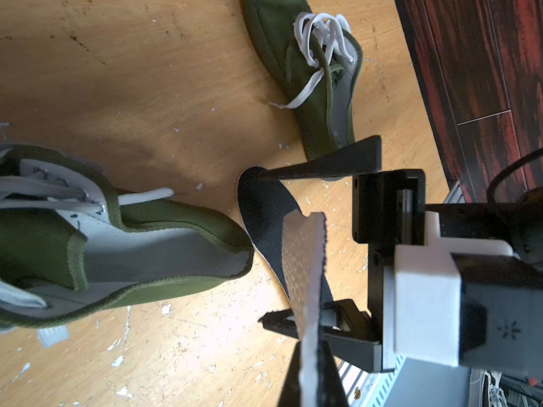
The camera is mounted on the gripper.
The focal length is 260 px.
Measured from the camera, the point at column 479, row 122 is 22.1 in away.
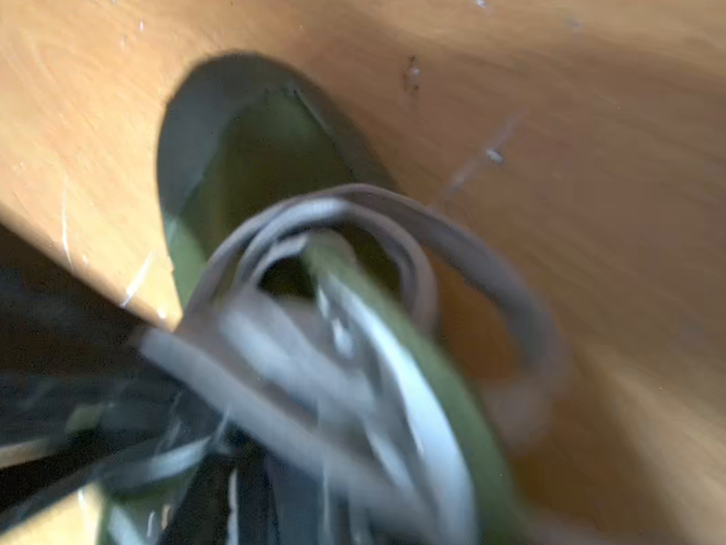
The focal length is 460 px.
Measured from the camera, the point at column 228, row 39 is 8.2 in away.
